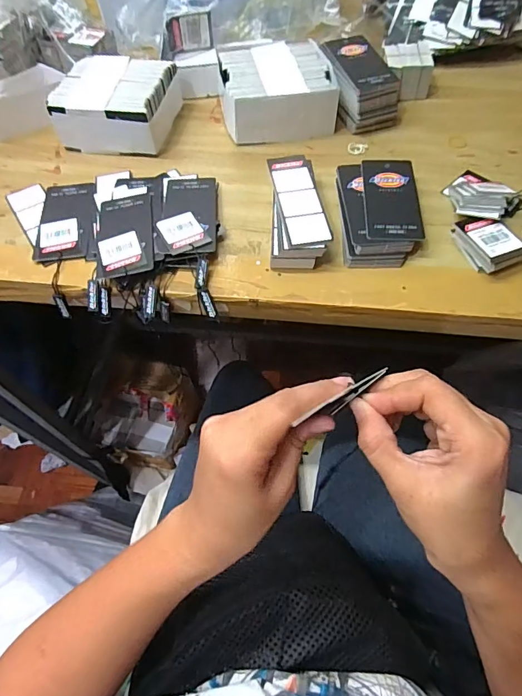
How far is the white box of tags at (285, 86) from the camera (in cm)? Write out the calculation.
Endpoints: (220, 92), (339, 92)
True size ≈ 13.5 cm
Size in pixels = 339 - 220 = 119 px
Focal length ≈ 420 px
Distance from the camera = focal length · true size / size in pixels = 420 · 13.5 / 119 = 47.6 cm
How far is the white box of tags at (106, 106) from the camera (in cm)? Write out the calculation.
Endpoints: (46, 103), (183, 103)
True size ≈ 15.3 cm
Size in pixels = 183 - 46 = 137 px
Distance from the camera = focal length · true size / size in pixels = 420 · 15.3 / 137 = 46.9 cm
